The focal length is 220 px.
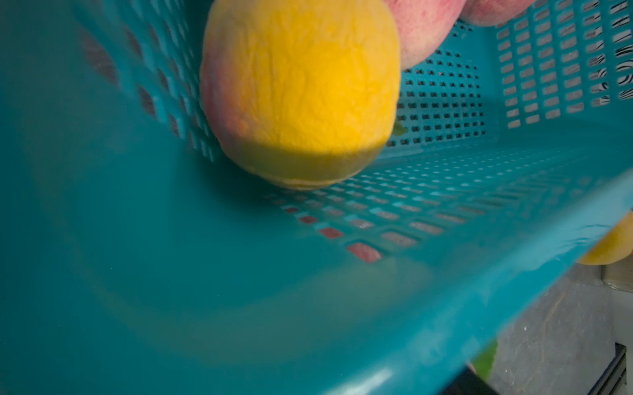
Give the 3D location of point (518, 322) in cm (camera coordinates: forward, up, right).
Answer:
(25.9, -13.5, 23.9)

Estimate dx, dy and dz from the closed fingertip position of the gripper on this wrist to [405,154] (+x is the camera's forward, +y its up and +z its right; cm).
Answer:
(7.9, 8.4, 7.2)

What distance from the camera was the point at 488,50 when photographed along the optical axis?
229 mm

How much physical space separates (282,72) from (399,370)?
0.064 meters

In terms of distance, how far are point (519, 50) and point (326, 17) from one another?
0.883ft

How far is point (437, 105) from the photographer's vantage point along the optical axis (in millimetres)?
195

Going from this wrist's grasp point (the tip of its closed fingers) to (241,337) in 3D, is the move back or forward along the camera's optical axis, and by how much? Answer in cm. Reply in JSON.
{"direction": "back", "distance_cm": 6.3}

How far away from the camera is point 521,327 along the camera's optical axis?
0.856ft

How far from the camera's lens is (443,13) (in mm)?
100

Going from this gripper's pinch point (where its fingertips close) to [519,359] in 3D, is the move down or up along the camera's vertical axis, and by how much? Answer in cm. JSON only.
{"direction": "down", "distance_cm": 12.5}

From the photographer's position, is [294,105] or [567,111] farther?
[567,111]

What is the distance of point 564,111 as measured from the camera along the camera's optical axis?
20.0 centimetres

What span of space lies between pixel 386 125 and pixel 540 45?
0.826 ft

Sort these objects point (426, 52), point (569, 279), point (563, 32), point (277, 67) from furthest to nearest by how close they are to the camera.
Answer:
1. point (569, 279)
2. point (563, 32)
3. point (426, 52)
4. point (277, 67)

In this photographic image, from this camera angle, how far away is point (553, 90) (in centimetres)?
20.3

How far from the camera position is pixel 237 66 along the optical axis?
6.1 centimetres

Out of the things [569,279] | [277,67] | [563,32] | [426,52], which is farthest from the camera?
[569,279]

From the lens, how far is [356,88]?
0.062 meters

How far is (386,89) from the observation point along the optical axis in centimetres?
6.8

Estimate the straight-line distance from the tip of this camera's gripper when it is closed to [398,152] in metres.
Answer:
0.131

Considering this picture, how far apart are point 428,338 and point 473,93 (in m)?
0.263

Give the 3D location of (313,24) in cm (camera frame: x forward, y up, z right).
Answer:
(5.6, 4.2, 0.0)

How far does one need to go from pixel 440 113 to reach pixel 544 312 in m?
0.303

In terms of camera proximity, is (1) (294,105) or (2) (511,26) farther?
(2) (511,26)

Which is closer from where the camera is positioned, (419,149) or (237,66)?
(237,66)

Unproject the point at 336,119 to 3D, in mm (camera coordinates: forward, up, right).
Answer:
(63, 21, 6)
